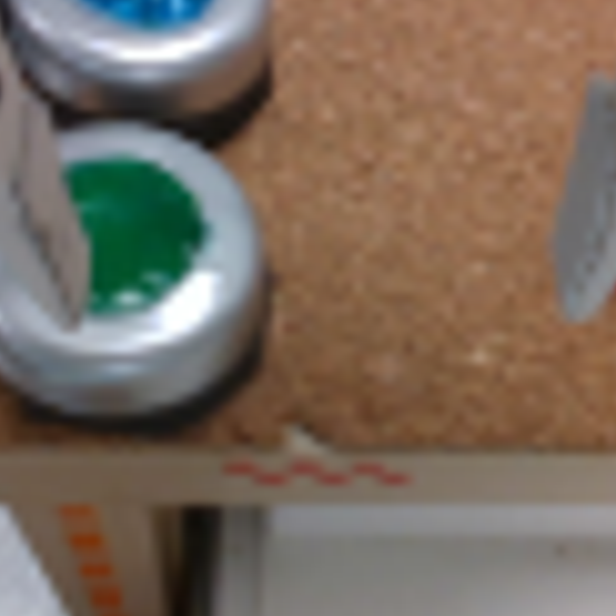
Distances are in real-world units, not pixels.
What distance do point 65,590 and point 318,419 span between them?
0.156m

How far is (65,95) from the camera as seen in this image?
277mm

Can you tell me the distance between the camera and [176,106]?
10.82 inches

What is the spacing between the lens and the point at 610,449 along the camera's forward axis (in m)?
0.264

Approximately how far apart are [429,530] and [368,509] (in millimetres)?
25

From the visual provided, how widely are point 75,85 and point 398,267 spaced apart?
9.6cm

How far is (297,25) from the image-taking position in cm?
32.3

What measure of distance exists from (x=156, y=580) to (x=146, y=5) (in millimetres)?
197

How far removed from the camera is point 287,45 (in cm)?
31.9

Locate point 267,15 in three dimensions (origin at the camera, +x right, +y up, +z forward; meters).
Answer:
(-0.011, 0.078, 0.280)

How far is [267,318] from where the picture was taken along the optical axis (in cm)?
27.2

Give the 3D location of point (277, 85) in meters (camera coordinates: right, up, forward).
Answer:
(-0.009, 0.066, 0.311)

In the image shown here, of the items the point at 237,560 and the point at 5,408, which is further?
the point at 237,560

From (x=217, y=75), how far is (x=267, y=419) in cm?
8.9

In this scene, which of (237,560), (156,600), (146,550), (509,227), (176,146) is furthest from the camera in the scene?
(156,600)

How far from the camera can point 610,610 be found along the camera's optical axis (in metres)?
0.357

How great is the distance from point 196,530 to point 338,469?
147 millimetres

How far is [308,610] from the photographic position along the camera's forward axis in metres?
0.353

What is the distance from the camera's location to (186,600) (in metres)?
0.418

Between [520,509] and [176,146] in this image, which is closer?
[176,146]

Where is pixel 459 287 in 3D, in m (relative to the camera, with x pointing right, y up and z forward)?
(0.040, 0.005, 0.282)

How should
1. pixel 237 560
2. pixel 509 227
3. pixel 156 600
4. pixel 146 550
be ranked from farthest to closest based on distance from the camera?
pixel 156 600
pixel 237 560
pixel 146 550
pixel 509 227

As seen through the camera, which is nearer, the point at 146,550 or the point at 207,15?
the point at 207,15
